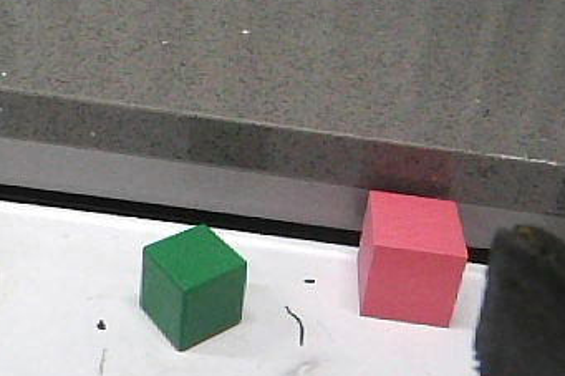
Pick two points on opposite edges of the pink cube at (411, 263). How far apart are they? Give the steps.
Real span: about 8.2 cm
Endpoints: (403, 321), (421, 198)
Span in pixels = sqrt((421 - 403)^2 + (321 - 198)^2) = 124 px
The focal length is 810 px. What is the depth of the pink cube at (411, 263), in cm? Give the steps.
Depth = focal length * real span / span in pixels = 810 * 8.2 / 124 = 53.6 cm
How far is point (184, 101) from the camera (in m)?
0.58
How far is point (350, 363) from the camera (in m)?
0.51
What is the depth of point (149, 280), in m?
0.51
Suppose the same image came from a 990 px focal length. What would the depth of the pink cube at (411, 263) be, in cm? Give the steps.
Depth = focal length * real span / span in pixels = 990 * 8.2 / 124 = 65.5 cm
